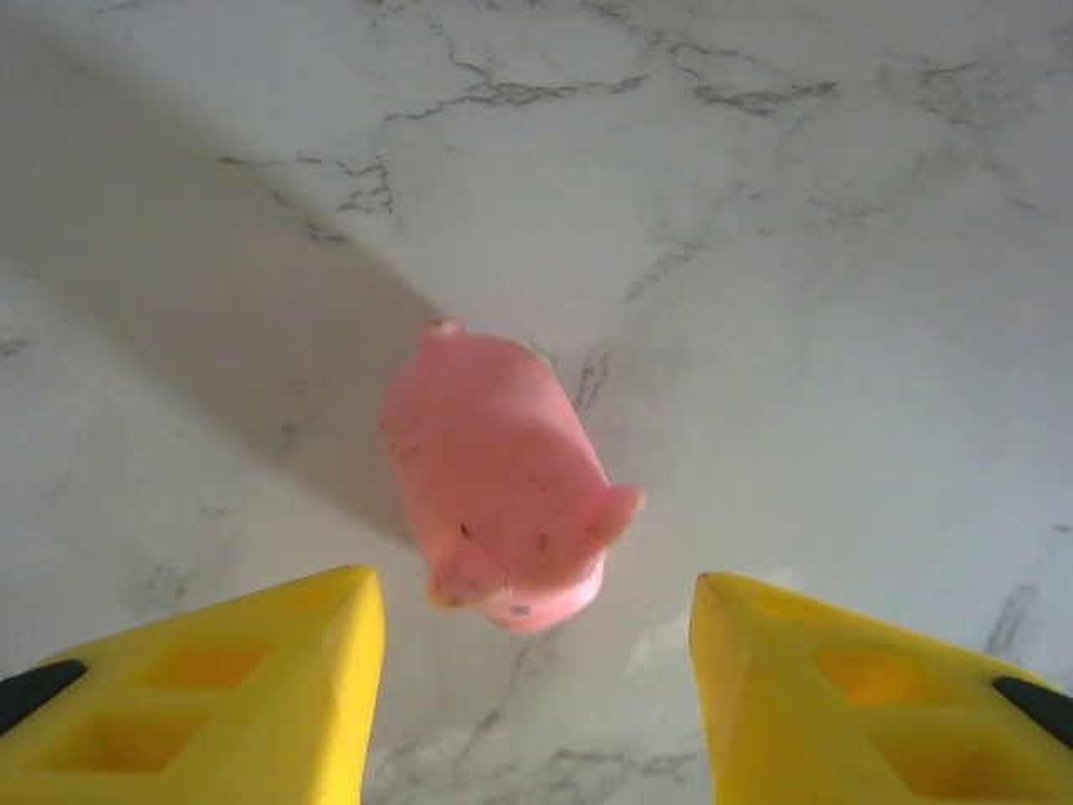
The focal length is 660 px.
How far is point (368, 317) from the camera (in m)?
0.11
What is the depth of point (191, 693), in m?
0.06
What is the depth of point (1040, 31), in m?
0.14
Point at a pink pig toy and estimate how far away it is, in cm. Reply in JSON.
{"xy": [515, 515], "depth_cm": 8.9}
